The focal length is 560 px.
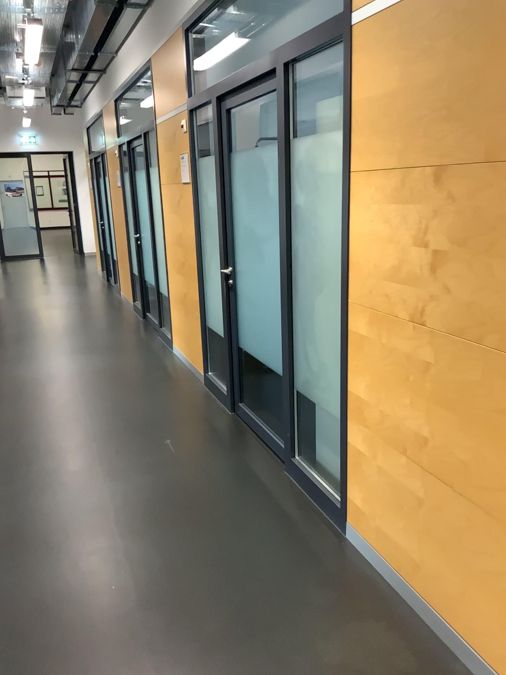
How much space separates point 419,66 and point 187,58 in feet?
9.11

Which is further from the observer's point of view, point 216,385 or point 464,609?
point 216,385

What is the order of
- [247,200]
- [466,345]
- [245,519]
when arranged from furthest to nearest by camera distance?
1. [247,200]
2. [245,519]
3. [466,345]

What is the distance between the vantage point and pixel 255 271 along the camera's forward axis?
441 centimetres

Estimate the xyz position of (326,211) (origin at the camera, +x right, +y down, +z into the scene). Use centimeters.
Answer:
(37, -60, 280)

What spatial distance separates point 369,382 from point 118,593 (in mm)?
1279

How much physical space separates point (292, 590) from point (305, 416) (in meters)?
0.91

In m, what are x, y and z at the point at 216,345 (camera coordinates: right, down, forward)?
(-0.25, 0.11, 3.89)

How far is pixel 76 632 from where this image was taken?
2.01 metres

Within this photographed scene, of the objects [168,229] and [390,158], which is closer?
[390,158]

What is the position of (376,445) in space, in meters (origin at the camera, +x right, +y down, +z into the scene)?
(0.49, 0.45, 2.20)

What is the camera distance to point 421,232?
5.83 feet

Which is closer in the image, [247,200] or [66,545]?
[66,545]

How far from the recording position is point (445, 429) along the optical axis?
179 centimetres

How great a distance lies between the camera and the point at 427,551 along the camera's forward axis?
1.95 meters

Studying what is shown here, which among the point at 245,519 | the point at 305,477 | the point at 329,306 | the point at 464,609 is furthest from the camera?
the point at 305,477

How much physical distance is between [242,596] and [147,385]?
2.48 m

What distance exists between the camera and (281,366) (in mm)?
3051

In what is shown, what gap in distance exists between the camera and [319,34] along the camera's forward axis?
2369 mm

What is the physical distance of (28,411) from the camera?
400 cm

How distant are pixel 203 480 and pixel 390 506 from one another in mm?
1175

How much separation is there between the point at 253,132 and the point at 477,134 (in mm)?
3272

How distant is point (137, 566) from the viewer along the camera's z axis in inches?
92.0
